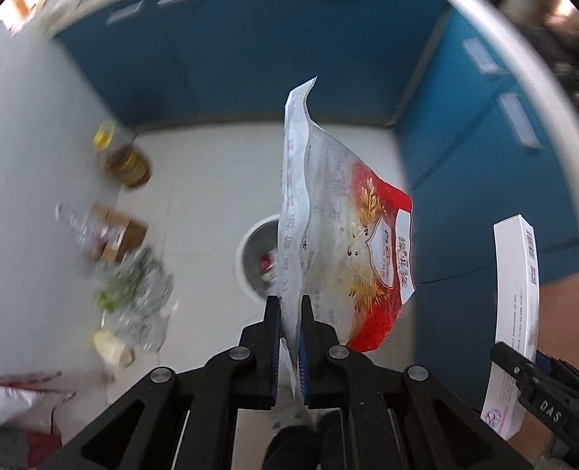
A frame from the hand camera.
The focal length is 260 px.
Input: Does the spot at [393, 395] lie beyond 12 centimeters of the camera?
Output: nope
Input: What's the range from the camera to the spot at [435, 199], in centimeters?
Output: Estimated at 67.2 centimeters.
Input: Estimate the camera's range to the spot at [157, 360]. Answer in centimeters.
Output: About 80.1 centimeters.
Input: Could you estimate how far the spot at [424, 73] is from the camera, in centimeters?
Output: 62.6 centimeters.
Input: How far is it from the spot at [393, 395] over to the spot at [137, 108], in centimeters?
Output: Estimated: 120.1 centimeters.
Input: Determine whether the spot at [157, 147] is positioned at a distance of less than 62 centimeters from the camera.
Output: nope
